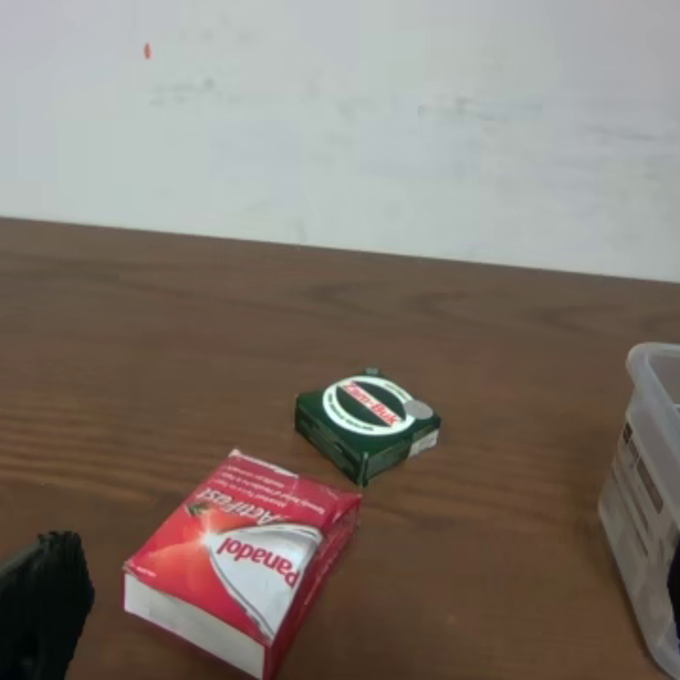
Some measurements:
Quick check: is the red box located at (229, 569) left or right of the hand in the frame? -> Left.
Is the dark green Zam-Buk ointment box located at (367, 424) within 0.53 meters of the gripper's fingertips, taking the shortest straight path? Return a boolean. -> True
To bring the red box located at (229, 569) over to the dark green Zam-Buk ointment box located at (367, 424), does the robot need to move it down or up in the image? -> Up.
